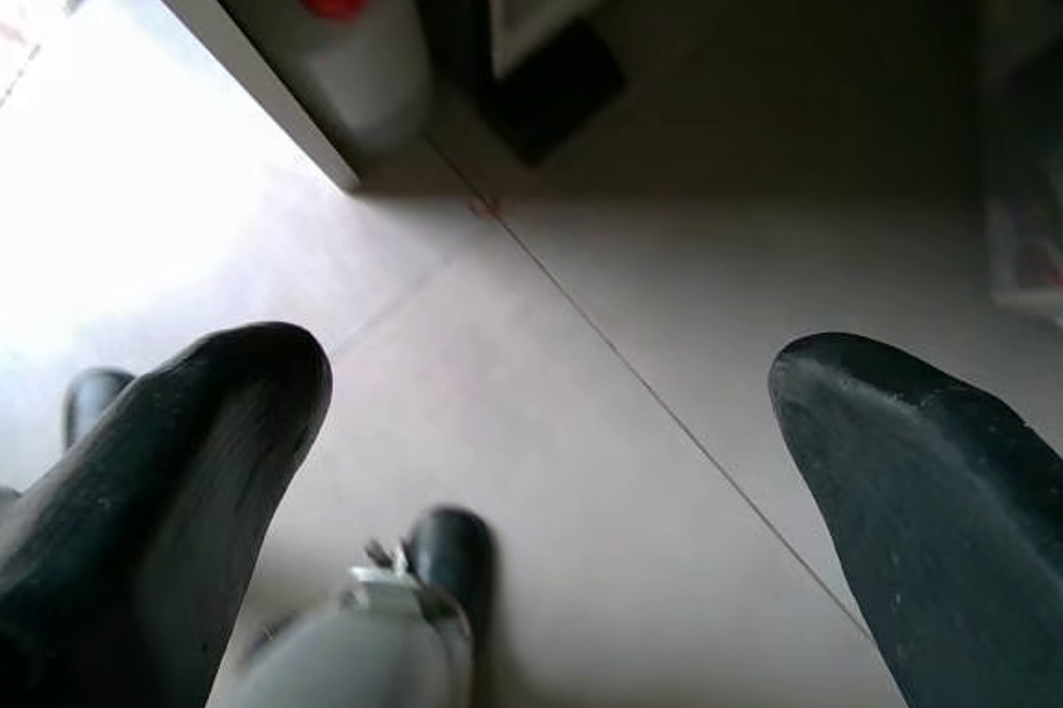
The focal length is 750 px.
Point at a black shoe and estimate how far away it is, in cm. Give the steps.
Position in the image: (452, 544)
Opposite edges: (423, 515), (492, 602)
Span in the image = sqrt((492 - 423)^2 + (602 - 515)^2) = 111 px
Physical span: about 9.2 cm
Depth = focal length * physical span / span in the image = 750 * 9.2 / 111 = 62.2 cm
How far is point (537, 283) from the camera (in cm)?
66.0
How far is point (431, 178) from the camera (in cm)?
66.9
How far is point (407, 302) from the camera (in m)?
0.662
